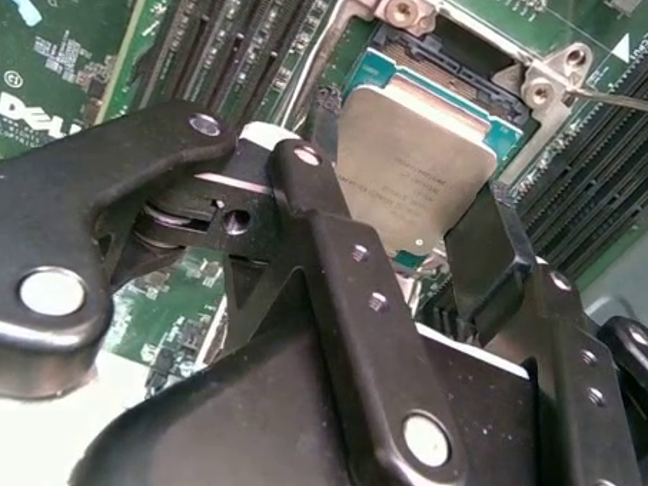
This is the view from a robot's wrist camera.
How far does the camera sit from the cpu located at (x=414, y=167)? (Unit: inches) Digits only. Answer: 5.9
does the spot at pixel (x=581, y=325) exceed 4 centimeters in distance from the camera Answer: Yes.
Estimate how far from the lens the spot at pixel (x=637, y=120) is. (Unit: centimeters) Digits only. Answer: 16.2
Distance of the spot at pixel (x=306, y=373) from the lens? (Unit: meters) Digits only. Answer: 0.070
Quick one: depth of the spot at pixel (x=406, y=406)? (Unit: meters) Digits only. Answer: 0.064
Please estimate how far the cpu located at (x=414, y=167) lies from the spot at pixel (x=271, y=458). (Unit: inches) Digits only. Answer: 4.1
